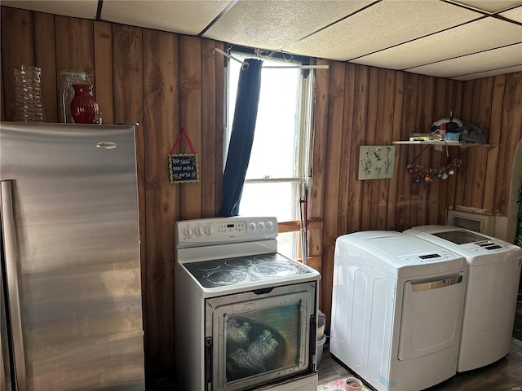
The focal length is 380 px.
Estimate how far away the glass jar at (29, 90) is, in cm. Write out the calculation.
Edge pixels: (28, 65), (29, 122)
Real size ≈ 27.2 cm
Apparent size = √((29 − 28)² + (122 − 65)²) = 57 px
Distance from the camera = focal length × real size / apparent size = 380 × 27.2 / 57 = 181.3 cm
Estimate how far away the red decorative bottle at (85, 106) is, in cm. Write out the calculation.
Edge pixels: (85, 84), (86, 124)
Real size ≈ 18.9 cm
Apparent size = √((86 − 85)² + (124 − 84)²) = 40 px
Distance from the camera = focal length × real size / apparent size = 380 × 18.9 / 40 = 179.5 cm
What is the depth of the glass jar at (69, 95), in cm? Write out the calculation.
Edge pixels: (72, 70), (73, 123)
Real size ≈ 27.4 cm
Apparent size = √((73 − 72)² + (123 − 70)²) = 53 px
Distance from the camera = focal length × real size / apparent size = 380 × 27.4 / 53 = 196.5 cm
